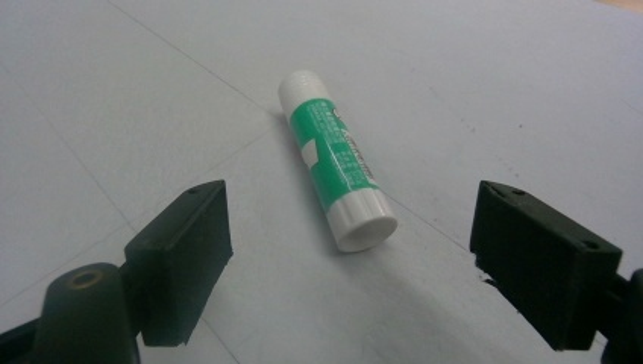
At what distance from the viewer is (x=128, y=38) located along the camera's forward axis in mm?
239

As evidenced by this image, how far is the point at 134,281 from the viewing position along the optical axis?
0.066m

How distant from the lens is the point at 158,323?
2.66 inches

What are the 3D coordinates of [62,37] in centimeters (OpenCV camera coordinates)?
(-18.9, -10.6, 23.9)

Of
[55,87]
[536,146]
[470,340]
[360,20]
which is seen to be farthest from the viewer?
[360,20]

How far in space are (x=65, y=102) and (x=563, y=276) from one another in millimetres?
248

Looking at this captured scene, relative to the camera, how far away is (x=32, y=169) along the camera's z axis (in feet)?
0.539

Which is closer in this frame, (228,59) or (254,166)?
(254,166)

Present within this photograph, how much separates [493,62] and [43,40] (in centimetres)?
32.1

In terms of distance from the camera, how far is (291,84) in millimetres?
171

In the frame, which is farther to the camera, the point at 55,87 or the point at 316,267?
the point at 55,87

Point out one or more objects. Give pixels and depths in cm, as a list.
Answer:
- glue stick (335, 158): 13.8 cm

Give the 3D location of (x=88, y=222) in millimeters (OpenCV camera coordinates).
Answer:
(-105, 18, 147)

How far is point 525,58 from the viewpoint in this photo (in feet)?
0.761

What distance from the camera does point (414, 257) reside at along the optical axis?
0.140 m

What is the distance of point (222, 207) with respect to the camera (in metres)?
0.094

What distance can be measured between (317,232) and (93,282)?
0.311 feet
